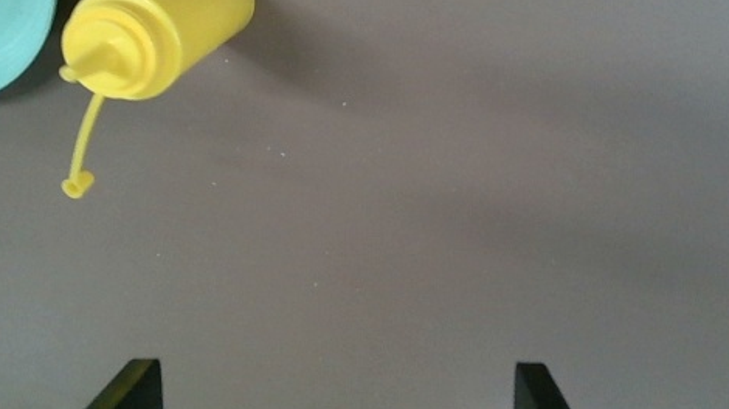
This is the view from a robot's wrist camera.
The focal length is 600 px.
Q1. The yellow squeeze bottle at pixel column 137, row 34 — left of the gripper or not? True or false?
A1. True

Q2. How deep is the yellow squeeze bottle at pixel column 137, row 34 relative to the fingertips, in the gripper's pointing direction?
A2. About 3.3in

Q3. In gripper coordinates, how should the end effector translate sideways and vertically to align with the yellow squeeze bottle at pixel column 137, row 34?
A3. Left by 3.3in, up by 3.9in

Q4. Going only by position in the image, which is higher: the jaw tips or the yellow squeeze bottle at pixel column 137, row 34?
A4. The yellow squeeze bottle at pixel column 137, row 34

